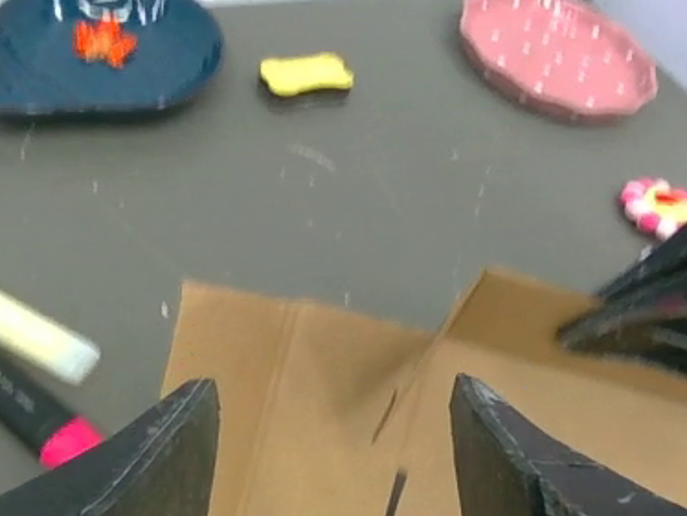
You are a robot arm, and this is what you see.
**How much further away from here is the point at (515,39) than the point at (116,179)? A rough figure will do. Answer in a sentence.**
The extra depth of the point at (515,39) over the point at (116,179) is 23 cm.

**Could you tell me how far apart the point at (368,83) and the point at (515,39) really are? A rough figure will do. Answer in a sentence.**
The direct distance between the point at (368,83) and the point at (515,39) works out to 18 cm.

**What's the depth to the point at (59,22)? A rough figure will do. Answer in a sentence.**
The depth at the point at (59,22) is 54 cm.

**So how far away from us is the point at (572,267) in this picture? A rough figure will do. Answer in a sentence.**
The point at (572,267) is at a depth of 53 cm.

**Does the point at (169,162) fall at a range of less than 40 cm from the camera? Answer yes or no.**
No

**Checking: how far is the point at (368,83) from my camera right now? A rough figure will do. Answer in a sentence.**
The point at (368,83) has a depth from the camera of 62 cm.

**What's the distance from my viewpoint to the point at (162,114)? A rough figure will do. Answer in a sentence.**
In this image, the depth of the point at (162,114) is roughly 53 cm.

